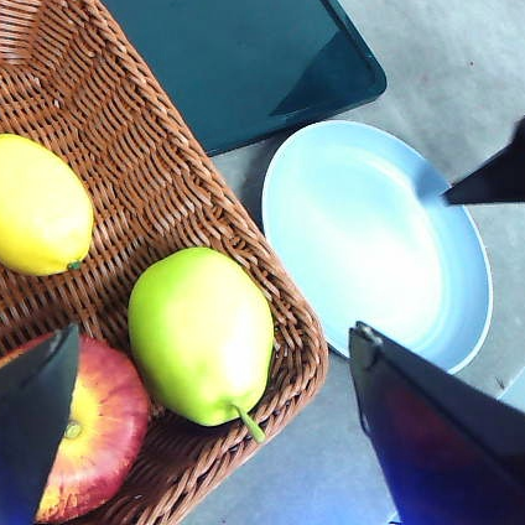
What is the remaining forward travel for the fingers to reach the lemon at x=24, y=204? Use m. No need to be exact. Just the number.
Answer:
0.14
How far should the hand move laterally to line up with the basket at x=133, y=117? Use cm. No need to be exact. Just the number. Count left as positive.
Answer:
5
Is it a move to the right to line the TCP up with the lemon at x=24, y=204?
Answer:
No.
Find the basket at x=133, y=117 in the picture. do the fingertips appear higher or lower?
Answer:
Lower.
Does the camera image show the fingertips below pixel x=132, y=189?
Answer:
Yes.
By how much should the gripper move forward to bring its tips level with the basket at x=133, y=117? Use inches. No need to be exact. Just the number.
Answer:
9
